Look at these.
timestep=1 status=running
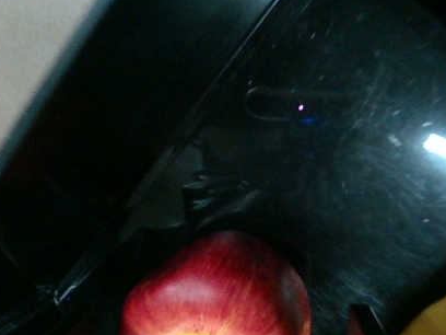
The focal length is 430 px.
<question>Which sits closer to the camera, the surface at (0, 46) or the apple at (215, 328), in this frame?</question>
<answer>apple at (215, 328)</answer>
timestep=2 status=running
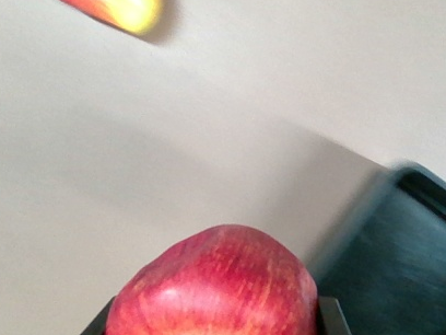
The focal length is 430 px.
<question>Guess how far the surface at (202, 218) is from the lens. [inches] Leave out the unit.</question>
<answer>14.7</answer>
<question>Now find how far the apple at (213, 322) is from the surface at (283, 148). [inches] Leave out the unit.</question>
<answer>9.6</answer>
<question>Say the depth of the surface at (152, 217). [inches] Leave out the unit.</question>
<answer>15.1</answer>
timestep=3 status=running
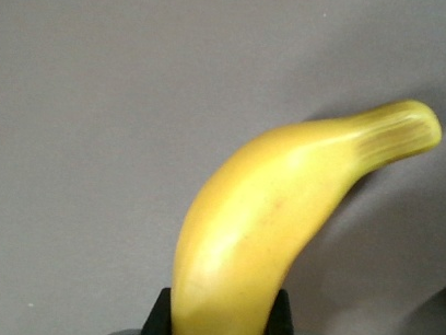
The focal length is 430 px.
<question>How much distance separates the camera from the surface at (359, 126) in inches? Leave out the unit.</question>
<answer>5.2</answer>
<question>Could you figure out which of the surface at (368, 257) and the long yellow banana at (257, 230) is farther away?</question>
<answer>surface at (368, 257)</answer>
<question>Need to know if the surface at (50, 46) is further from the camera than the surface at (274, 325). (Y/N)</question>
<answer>Y</answer>
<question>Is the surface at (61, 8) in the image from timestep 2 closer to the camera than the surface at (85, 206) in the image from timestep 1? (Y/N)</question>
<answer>N</answer>
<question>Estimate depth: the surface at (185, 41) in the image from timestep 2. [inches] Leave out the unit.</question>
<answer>14.3</answer>
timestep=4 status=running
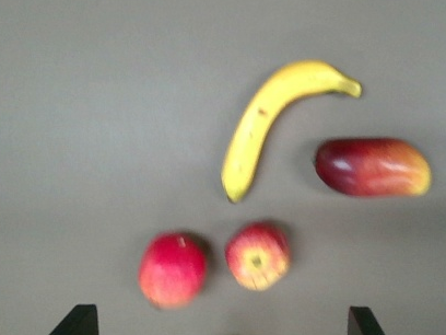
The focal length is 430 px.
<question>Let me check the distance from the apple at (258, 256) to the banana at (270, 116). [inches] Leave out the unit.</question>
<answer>5.9</answer>
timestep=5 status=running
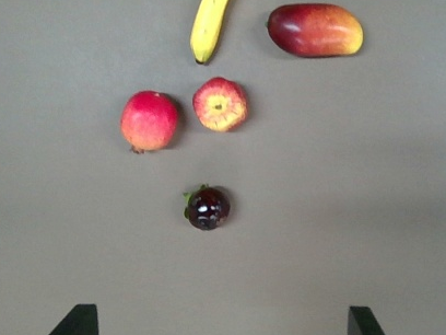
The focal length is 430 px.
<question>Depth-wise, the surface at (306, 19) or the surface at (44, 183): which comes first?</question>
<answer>surface at (306, 19)</answer>
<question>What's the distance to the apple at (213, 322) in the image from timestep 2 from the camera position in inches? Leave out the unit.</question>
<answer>4.8</answer>
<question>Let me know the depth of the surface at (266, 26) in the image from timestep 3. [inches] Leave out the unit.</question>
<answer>6.8</answer>
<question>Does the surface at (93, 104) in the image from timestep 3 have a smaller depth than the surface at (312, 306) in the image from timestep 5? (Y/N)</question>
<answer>Y</answer>
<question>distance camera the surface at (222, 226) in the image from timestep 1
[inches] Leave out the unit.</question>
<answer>7.8</answer>
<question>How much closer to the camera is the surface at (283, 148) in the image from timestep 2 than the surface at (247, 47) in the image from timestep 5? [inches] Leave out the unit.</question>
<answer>9.1</answer>
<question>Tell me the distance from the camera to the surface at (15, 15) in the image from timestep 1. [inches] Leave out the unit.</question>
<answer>8.2</answer>
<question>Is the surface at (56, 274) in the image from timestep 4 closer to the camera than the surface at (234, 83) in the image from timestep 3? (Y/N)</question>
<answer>N</answer>
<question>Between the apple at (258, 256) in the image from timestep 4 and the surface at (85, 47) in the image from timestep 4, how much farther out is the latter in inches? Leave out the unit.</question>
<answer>3.2</answer>
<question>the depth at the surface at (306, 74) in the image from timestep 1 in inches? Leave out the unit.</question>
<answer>7.1</answer>
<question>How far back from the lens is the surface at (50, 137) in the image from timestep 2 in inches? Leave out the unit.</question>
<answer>15.7</answer>
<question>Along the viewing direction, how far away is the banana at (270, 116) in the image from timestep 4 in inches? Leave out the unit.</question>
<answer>17.9</answer>
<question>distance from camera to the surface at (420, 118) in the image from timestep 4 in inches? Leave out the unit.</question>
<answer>18.1</answer>
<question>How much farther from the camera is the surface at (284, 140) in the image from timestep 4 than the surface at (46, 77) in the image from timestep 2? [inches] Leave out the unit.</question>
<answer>3.7</answer>
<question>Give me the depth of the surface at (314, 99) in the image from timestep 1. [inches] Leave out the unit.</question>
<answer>7.1</answer>
